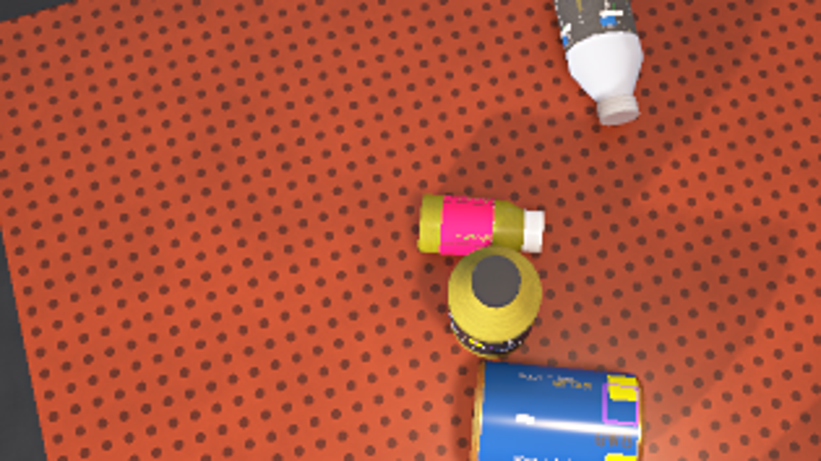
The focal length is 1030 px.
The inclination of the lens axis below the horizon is 76°.
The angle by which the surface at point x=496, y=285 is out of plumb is 89°.
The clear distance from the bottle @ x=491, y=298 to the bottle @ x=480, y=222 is 0.9 cm.
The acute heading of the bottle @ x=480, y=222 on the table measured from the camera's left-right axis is 6°.
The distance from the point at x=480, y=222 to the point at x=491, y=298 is 11.9 cm.
